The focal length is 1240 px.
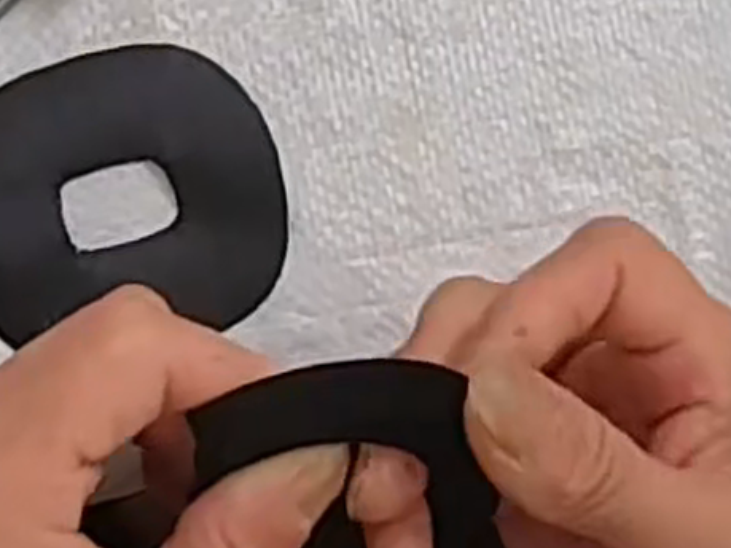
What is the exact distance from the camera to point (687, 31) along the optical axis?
33.3cm

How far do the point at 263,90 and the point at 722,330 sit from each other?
13.8 centimetres

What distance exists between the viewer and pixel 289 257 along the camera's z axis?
317 millimetres

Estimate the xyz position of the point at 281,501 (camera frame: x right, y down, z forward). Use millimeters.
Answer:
(-15, 40, 221)

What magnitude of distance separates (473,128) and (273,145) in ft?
0.175

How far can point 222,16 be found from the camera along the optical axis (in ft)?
1.043

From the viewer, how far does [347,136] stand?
321 mm

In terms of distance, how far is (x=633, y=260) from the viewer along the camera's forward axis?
0.227 metres

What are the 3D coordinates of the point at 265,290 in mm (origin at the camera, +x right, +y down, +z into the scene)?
(-25, 4, 314)

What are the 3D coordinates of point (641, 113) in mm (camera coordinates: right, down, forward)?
(73, -43, 330)

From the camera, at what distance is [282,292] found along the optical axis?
316mm

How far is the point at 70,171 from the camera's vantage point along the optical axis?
0.310 metres

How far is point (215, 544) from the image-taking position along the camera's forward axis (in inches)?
8.53

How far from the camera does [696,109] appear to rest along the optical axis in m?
0.332

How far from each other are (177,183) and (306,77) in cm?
4.3

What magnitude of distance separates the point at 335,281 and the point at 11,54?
0.329 ft
